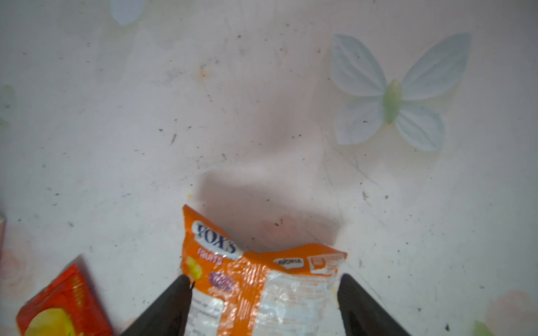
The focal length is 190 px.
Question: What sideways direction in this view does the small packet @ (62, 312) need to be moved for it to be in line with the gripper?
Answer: Right.

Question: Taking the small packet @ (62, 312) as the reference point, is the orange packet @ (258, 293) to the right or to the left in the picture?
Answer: Right.

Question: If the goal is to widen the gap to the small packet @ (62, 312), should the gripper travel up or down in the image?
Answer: Up.

